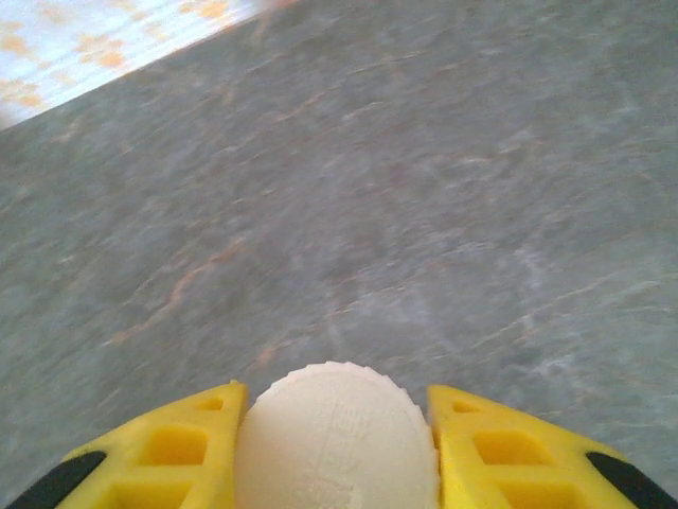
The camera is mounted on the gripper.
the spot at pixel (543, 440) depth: 0.068 meters
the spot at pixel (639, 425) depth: 0.231 meters
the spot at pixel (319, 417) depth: 0.080 meters
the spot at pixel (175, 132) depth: 0.435 meters
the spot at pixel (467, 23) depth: 0.336 meters
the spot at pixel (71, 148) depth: 0.497 meters
